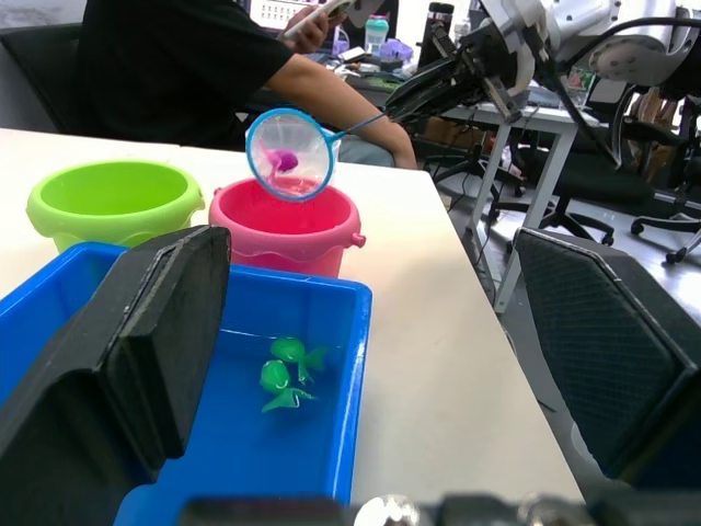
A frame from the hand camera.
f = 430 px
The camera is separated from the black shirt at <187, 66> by 80.0 centimetres.
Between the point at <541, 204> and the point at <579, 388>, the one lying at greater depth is the point at <541, 204>.
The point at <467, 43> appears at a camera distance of 28.9 centimetres.
